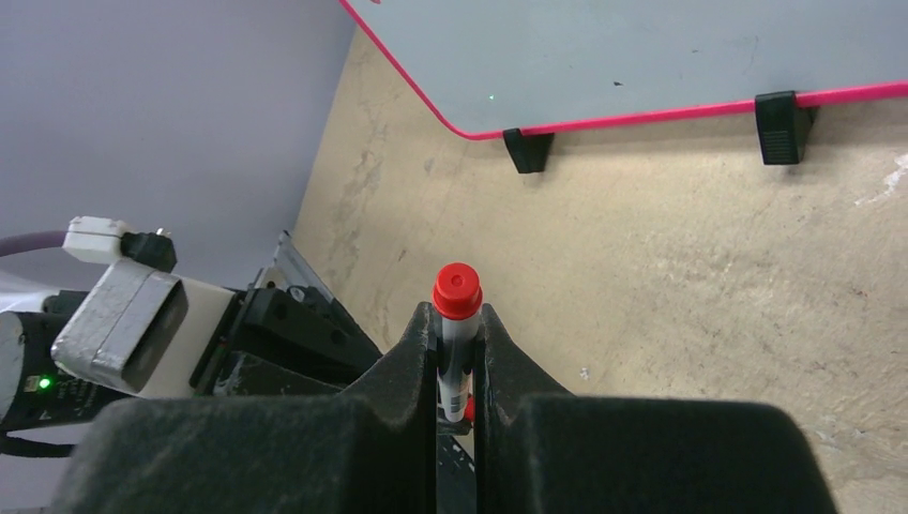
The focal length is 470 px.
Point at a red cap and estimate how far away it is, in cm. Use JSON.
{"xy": [455, 291], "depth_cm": 10.6}
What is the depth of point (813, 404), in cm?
17.6
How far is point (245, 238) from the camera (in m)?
0.705
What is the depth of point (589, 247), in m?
0.273
